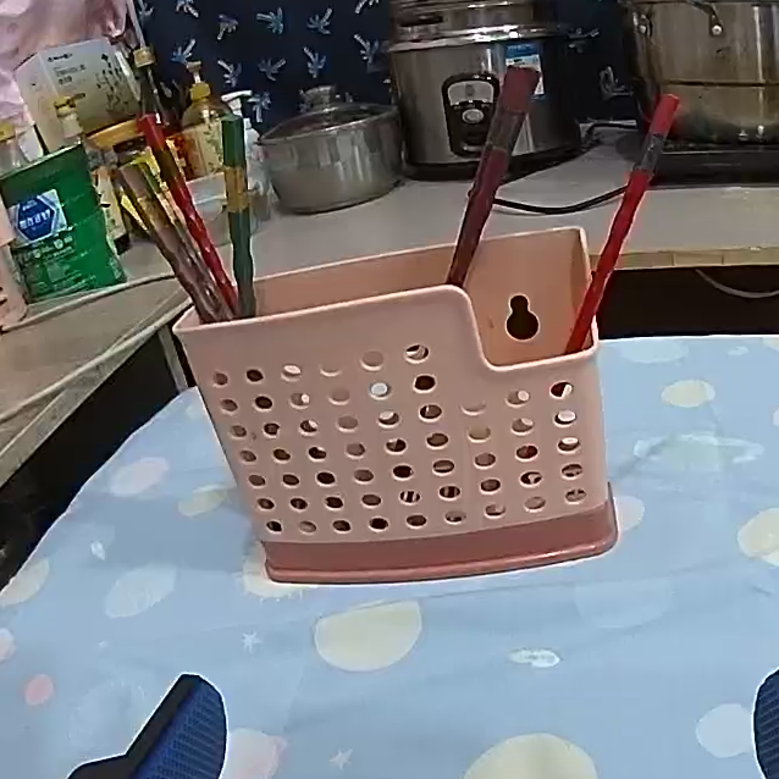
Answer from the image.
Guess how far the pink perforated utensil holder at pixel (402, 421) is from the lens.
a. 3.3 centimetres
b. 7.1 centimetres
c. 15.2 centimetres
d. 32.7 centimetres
d.
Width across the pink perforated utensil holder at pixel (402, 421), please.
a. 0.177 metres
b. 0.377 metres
a.
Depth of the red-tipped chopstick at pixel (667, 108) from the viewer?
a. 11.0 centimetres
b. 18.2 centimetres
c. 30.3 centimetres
c.
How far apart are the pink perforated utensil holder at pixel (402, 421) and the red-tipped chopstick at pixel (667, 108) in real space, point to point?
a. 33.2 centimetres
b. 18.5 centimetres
b.
